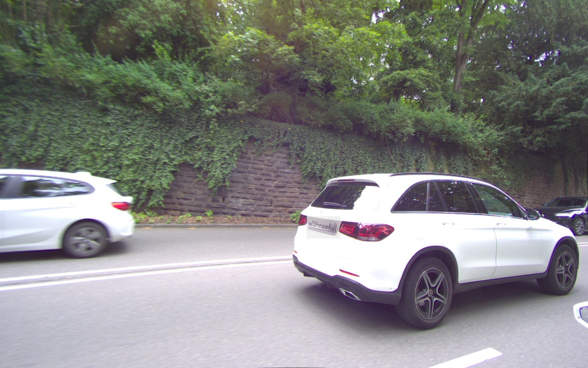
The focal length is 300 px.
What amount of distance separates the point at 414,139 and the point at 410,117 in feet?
4.96

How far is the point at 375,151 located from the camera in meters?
13.4

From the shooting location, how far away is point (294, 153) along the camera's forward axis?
12.0 metres

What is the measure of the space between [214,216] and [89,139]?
170 inches

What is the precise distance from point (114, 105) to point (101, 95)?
476mm

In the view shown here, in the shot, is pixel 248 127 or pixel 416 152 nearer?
pixel 248 127

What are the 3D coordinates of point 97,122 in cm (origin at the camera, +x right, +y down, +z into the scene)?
(-604, -186, 917)

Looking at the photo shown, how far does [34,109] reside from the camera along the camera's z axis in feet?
27.8

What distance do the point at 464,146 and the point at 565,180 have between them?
8.88 m

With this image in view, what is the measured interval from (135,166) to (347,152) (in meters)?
8.02

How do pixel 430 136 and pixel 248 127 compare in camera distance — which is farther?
pixel 430 136

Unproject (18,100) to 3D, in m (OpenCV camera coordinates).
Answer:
(-7.55, -2.23, 8.20)

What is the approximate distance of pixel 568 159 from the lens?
19.3m

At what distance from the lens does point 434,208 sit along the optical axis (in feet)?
11.1

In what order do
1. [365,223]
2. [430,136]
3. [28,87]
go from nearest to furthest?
[365,223] → [28,87] → [430,136]

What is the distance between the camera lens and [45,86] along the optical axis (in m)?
8.66

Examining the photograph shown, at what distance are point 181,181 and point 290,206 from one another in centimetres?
829

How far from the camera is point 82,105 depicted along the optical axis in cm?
901

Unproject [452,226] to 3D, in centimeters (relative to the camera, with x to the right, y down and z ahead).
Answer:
(177, 44, 342)

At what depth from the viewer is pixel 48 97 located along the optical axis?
865cm

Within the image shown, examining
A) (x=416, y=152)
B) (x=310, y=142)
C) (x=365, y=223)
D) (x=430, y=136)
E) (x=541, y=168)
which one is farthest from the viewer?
(x=541, y=168)

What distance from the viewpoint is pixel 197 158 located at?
1048 cm

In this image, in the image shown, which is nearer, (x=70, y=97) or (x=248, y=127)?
(x=70, y=97)
